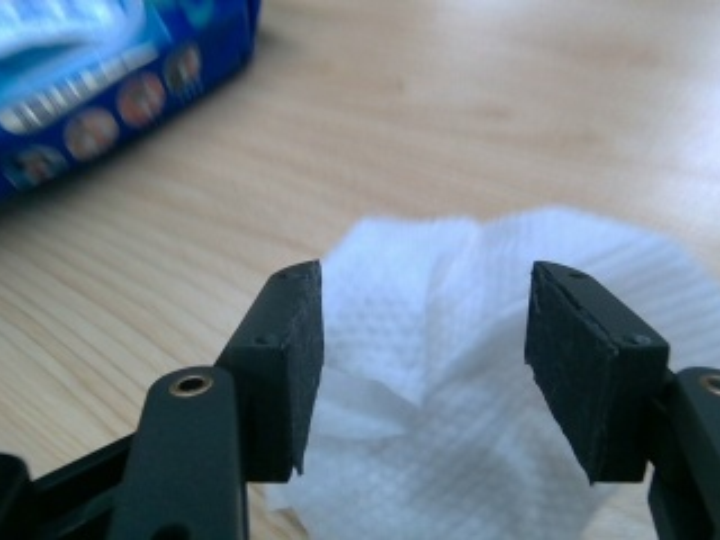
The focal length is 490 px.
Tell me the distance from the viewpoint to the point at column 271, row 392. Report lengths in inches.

The depth is 2.8 in.

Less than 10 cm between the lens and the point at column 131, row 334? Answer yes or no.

No.

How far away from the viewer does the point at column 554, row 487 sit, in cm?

11.4 cm, roughly.

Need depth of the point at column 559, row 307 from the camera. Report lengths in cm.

I'd estimate 8.4 cm.

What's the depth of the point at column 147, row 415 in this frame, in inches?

The point at column 147, row 415 sits about 2.5 in away.

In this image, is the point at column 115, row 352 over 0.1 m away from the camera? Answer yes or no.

Yes.

